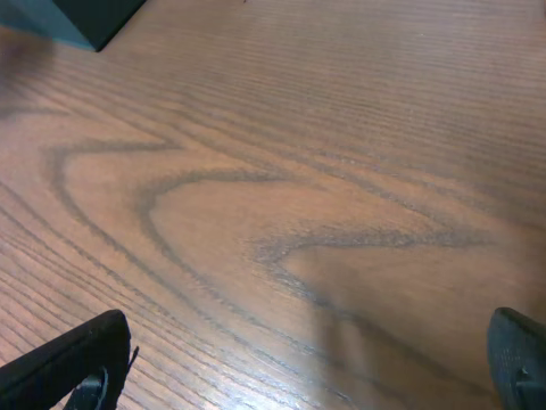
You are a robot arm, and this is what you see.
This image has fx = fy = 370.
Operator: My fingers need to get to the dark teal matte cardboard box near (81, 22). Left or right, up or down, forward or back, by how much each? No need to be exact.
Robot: Left 18 centimetres / up 8 centimetres / forward 26 centimetres
